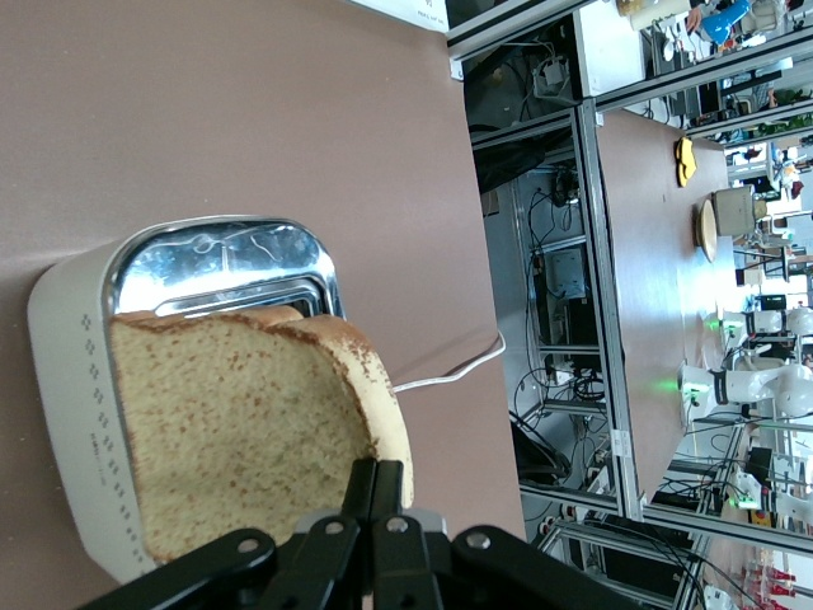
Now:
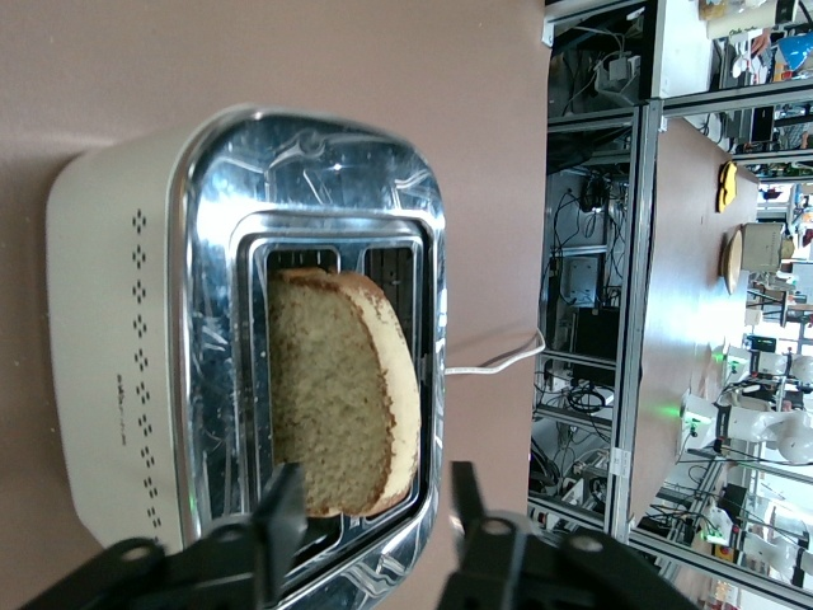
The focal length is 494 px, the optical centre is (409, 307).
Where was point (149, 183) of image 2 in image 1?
[88, 295]
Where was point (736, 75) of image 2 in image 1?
[668, 58]
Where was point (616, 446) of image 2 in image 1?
[614, 428]
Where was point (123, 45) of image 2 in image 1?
[71, 174]
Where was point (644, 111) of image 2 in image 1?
[579, 110]
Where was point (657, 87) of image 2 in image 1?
[587, 86]
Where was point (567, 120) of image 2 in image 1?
[513, 129]
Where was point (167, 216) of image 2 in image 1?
[101, 318]
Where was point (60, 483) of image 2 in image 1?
[70, 530]
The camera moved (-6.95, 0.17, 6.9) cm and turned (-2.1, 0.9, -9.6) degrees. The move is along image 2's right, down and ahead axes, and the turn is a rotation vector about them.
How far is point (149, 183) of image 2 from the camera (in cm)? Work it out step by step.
In image 1: (88, 295)
Lens distortion: small
Without the rotation = (88, 295) rotated by (2.1, -0.9, 9.6) degrees = (84, 222)
Shift in x = 84 - 149 = -65 px
Pixels from centre = 84 - 409 = -325 px
Depth = (focal length * move right - pixels from centre * move ahead) / shift = (494 * (-6.95) - (-325) * 6.9) / (-65) = (-3433.3 - (-2242.5)) / (-65) = -1190.8 / (-65) = 18.3 cm
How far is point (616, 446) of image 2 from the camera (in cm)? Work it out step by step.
In image 1: (614, 428)
Lens distortion: small
Without the rotation = (614, 428) rotated by (2.1, -0.9, 9.6) degrees = (582, 440)
Shift in x = 582 - 616 = -34 px
Pixels from centre = 582 - 409 = 173 px
Depth = (focal length * move right - pixels from centre * move ahead) / shift = (494 * (-6.95) - 173 * 6.9) / (-34) = (-3433.3 - 1193.7) / (-34) = -4627 / (-34) = 136.1 cm
